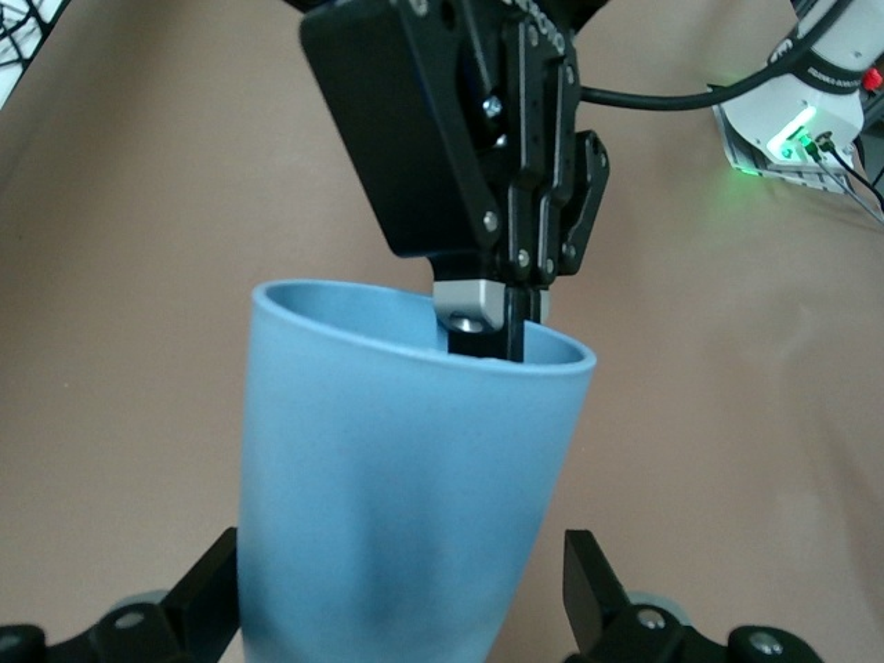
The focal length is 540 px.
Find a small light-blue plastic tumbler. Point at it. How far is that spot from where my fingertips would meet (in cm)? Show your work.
Where the fingertips would meet: at (412, 539), depth ≈ 16.4 cm
Small light-blue plastic tumbler: at (404, 459), depth ≈ 11.1 cm
Forward = object depth − fingertip depth = 11.1 − 16.4 = -5.3 cm
Right of the fingertips ≈ 0.2 cm
Down from the fingertips ≈ -3.7 cm
Total distance = √(forward² + right² + down²) = √((-5.3)² + 0.2² + (-3.7)²) = 6.5 cm
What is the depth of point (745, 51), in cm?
93.9
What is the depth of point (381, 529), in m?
0.12
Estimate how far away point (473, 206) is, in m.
0.14
